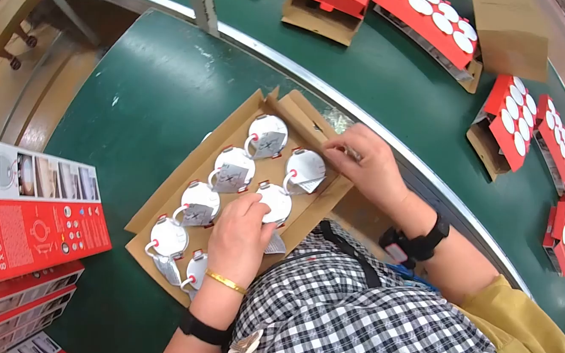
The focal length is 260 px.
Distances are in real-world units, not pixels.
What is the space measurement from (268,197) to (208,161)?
0.369 feet

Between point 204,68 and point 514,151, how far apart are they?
84.5 centimetres

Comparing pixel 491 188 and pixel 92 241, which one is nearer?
pixel 92 241

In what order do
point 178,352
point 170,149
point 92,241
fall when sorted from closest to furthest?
point 178,352 → point 92,241 → point 170,149

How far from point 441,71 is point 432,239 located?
1.940 feet

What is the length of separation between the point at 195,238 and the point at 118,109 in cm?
34.1

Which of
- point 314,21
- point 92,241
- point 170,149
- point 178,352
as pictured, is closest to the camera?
point 178,352

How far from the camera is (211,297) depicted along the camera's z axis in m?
0.278

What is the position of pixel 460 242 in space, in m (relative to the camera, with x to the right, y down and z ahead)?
(0.235, 0.080, 0.275)

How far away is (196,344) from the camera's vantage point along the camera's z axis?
23.9 centimetres

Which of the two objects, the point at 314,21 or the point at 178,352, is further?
the point at 314,21

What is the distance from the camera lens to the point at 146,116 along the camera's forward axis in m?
0.482

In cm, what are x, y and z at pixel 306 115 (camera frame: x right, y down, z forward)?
(4.8, -12.2, 50.9)

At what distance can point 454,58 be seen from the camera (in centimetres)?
54.0

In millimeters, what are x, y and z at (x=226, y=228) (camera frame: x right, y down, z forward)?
(-70, 65, 317)

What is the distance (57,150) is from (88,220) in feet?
0.759

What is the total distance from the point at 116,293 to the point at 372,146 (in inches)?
23.67

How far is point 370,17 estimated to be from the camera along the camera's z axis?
61.4 cm

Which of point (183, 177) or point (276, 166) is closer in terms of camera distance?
point (183, 177)

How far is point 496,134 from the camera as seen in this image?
20.77 inches

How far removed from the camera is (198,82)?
50.1 centimetres

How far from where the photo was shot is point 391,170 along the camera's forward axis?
0.307 m

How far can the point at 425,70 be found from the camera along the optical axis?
0.620 m
